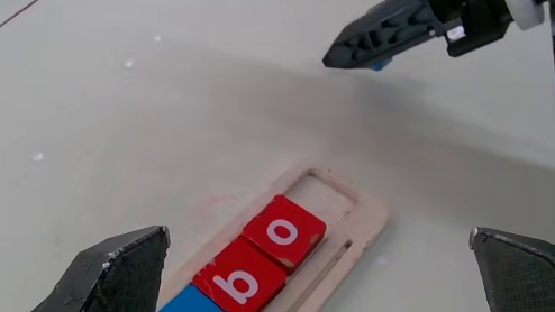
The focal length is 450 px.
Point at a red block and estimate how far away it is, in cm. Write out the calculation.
Position in the image: (242, 280)
Edge pixels: (215, 258), (266, 302)
Size in the image = sqrt((266 - 215)^2 + (302 - 258)^2) = 67 px
Physical size ≈ 3.1 cm
Depth = focal length * physical size / size in the image = 450 * 3.1 / 67 = 20.8 cm
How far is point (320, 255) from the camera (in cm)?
21.5
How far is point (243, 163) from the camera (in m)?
0.250
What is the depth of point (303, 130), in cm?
26.9
